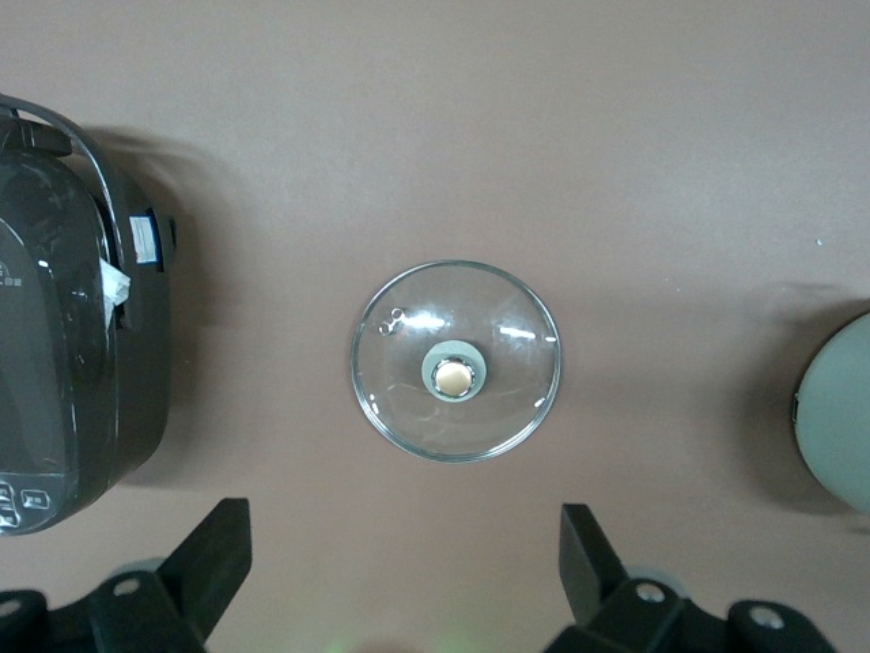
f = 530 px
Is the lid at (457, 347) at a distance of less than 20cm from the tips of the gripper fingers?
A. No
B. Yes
A
